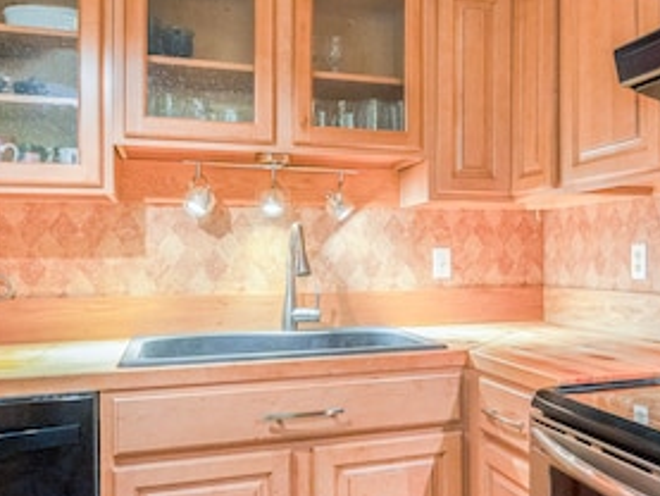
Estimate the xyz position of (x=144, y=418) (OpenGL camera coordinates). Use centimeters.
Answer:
(-41, -38, -151)

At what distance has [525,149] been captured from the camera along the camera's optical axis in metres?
1.96

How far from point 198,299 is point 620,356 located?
1261 mm

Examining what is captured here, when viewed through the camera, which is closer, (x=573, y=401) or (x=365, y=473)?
(x=573, y=401)

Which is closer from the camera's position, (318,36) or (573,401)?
(573,401)

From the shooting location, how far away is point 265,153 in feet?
6.60

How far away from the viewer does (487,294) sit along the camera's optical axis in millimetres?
2297

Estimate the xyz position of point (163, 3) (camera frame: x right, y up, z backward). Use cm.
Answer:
(-46, 70, -188)

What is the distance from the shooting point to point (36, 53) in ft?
5.98

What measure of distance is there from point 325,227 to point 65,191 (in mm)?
815

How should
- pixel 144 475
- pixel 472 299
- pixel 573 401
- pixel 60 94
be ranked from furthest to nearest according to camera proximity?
pixel 472 299 → pixel 60 94 → pixel 144 475 → pixel 573 401

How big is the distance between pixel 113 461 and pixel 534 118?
1474 mm

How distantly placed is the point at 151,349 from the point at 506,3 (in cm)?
155

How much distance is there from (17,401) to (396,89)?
4.36 ft

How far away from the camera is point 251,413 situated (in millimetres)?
1564

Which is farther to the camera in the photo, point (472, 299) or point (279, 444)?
point (472, 299)

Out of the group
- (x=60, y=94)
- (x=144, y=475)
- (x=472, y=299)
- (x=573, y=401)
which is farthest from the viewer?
(x=472, y=299)

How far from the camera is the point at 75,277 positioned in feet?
6.70

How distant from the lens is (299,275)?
6.84 feet

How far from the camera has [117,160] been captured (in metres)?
2.03

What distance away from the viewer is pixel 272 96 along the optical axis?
1.89 meters

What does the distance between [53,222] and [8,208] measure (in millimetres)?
127

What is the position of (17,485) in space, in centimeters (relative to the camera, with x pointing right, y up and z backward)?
(-65, -50, -144)
